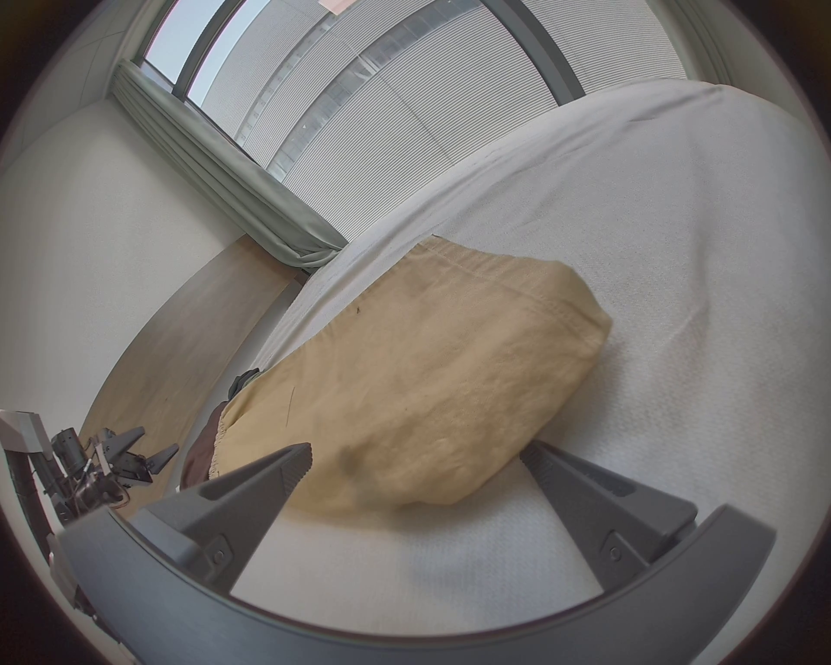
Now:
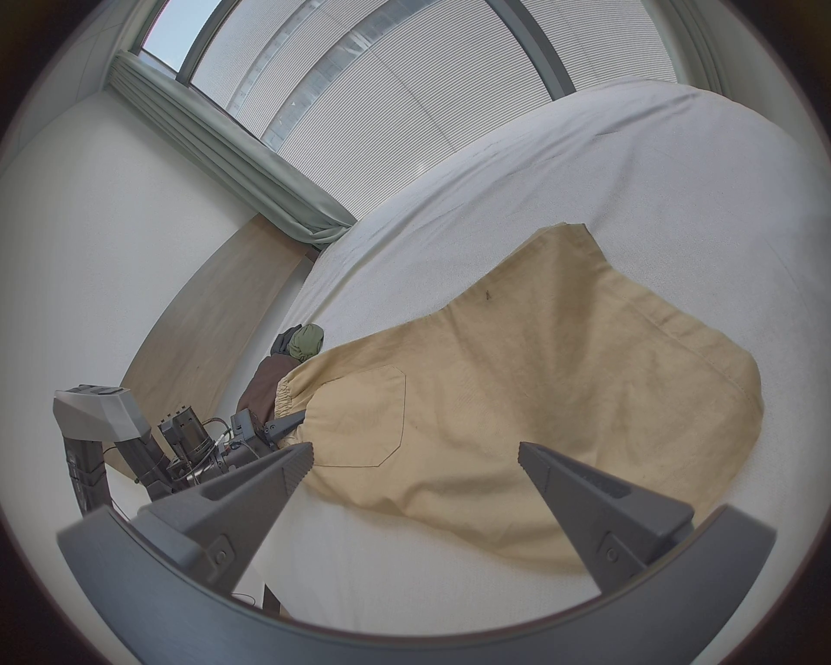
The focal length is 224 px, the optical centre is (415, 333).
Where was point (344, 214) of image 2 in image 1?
[335, 236]
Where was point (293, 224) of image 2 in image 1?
[280, 245]
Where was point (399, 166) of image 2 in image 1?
[393, 184]
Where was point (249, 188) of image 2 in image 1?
[236, 207]
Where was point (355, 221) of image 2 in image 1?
[345, 243]
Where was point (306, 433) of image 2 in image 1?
hidden
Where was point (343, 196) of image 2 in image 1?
[334, 217]
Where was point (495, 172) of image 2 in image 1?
[496, 175]
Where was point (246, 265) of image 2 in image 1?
[227, 289]
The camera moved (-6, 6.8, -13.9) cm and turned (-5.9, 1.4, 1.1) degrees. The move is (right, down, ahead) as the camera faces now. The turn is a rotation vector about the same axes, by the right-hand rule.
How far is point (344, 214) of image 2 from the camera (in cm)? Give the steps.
In image 1: (335, 236)
Lens distortion: too large to triangulate
Depth ≈ 121.1 cm
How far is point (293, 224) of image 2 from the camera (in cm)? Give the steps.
In image 1: (280, 245)
Lens distortion: too large to triangulate
Depth ≈ 110.6 cm
